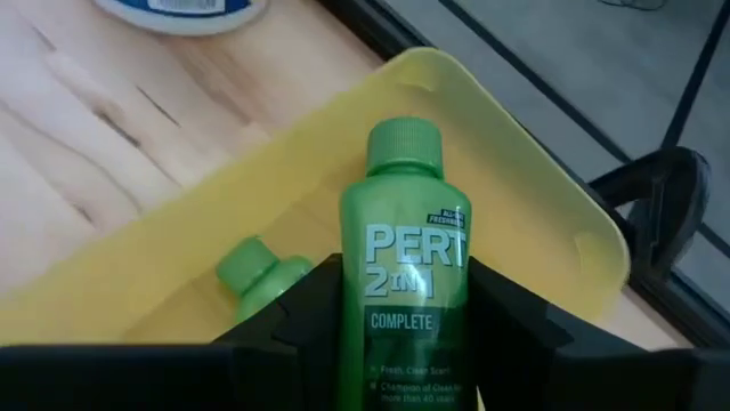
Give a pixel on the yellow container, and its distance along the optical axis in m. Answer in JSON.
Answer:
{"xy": [536, 171], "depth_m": 0.160}

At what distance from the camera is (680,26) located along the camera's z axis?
223.3 cm

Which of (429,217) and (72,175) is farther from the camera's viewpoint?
(72,175)

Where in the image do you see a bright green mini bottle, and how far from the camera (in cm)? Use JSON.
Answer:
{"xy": [410, 287], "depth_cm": 8.3}

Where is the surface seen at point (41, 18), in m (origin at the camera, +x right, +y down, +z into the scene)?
(-0.161, -0.094, 0.184)

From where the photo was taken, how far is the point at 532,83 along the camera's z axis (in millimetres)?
1641

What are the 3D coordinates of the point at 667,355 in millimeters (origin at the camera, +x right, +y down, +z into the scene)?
(32, 15, 39)

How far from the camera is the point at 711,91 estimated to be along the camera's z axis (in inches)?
80.76

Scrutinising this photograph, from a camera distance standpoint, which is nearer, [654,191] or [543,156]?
[543,156]

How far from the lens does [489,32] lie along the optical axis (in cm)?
169.5

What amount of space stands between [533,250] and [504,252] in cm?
1.2

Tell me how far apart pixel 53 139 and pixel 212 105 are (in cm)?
7.1

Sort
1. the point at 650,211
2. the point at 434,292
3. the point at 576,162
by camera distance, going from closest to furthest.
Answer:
the point at 434,292 < the point at 650,211 < the point at 576,162

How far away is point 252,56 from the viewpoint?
0.213 m

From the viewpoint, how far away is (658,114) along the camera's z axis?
183.1 centimetres

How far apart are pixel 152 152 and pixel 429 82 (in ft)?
0.438

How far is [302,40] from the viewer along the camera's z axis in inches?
9.02

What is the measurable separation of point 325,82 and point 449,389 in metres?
0.188

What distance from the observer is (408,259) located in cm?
8.5
